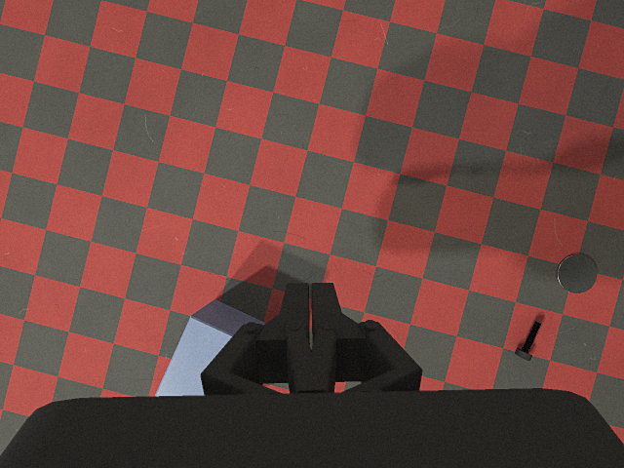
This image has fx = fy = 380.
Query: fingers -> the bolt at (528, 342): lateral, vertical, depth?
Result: Right 0.138 meters, then down 0.069 meters, then forward 0.048 meters.
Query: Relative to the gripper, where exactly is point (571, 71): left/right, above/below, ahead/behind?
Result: Right 0.168 meters, then up 0.082 meters, then forward 0.129 meters.
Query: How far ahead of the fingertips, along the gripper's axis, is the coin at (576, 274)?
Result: 0.070 meters.
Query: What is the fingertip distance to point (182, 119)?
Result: 0.158 meters.
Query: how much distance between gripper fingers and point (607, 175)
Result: 0.216 meters.
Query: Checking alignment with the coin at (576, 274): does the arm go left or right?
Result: Right.
